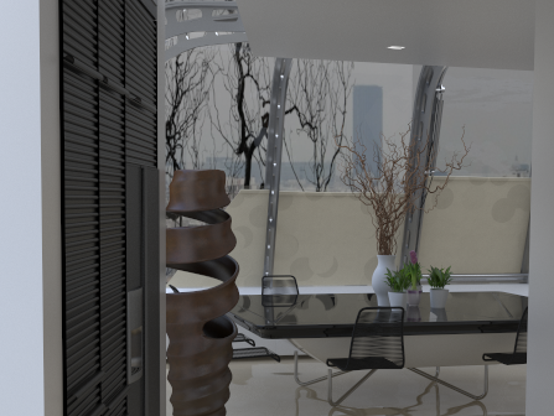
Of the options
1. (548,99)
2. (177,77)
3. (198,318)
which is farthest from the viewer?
(177,77)

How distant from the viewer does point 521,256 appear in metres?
12.3

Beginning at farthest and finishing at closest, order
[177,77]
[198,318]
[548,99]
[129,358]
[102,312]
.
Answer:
[177,77] → [198,318] → [548,99] → [129,358] → [102,312]

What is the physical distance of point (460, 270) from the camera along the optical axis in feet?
39.9

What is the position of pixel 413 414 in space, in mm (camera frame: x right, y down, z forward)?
(1055, 1599, 8386)

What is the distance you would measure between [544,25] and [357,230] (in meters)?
5.91

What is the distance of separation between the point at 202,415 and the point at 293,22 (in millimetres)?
2926

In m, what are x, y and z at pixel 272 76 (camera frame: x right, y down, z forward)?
(-0.04, -1.30, 11.08)

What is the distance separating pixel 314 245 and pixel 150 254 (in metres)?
6.34

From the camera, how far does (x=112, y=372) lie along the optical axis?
4423mm

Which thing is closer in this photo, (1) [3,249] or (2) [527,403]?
(1) [3,249]

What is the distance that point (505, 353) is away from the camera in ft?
27.8

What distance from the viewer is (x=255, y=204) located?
37.4 ft

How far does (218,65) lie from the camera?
1090 centimetres

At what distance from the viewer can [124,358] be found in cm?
468

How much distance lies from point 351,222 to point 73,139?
817 centimetres

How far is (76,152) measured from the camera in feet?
12.2

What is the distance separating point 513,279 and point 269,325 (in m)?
5.21

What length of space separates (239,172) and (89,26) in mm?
7349

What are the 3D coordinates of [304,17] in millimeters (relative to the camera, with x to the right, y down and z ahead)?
(194, -1304, 7700)

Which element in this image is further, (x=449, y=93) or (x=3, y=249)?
(x=449, y=93)

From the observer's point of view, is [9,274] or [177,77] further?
[177,77]

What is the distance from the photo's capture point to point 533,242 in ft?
20.2
